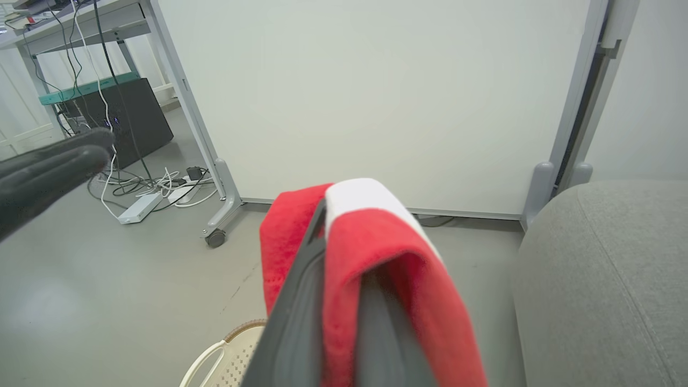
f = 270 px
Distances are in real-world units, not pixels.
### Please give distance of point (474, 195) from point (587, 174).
25.4 centimeters

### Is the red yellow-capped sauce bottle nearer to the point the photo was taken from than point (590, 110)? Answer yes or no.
not in frame

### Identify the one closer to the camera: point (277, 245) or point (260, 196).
point (277, 245)

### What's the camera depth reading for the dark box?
157.9 centimeters

